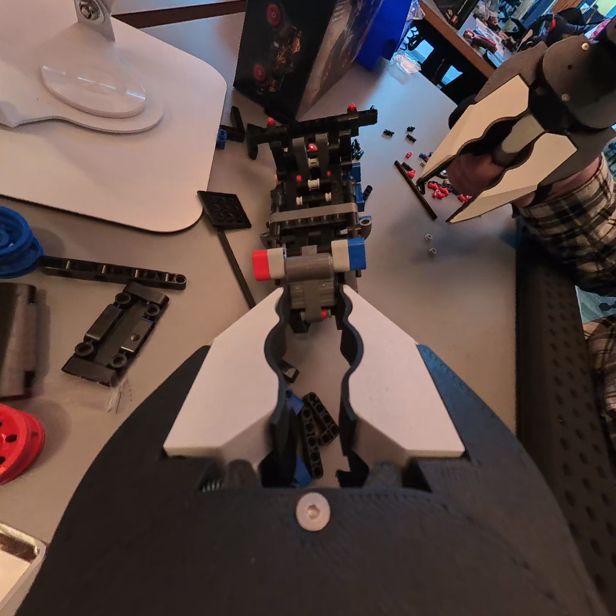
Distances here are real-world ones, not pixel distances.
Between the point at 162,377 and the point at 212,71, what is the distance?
311 mm

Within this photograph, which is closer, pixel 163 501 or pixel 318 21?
pixel 163 501

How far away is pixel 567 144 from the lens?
7.94 inches

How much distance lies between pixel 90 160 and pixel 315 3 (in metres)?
0.218

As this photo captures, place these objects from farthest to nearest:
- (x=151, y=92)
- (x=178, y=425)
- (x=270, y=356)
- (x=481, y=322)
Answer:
(x=481, y=322) → (x=151, y=92) → (x=270, y=356) → (x=178, y=425)

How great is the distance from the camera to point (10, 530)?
0.360 ft

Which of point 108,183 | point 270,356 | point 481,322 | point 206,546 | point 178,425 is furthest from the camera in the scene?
point 481,322

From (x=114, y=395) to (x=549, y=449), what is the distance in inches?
12.60

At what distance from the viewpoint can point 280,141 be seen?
20.9 cm

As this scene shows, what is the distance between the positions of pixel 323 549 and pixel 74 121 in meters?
0.275

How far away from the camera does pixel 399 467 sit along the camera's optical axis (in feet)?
0.198

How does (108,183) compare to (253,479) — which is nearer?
(253,479)

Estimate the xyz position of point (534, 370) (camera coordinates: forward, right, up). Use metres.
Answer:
(0.271, 0.227, -0.064)

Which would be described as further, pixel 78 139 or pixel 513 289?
pixel 513 289

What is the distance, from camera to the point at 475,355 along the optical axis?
0.881 ft

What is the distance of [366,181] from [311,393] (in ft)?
0.854

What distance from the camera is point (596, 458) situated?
0.237 metres

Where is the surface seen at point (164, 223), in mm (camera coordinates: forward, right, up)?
(195, -97, 57)

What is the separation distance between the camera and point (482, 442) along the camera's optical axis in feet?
0.203

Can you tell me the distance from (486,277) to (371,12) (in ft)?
1.196

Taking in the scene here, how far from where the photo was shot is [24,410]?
12.7 centimetres

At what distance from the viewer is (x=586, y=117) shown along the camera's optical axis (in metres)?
0.199

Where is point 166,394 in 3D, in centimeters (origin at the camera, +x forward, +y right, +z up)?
(7.6, -3.8, -2.4)
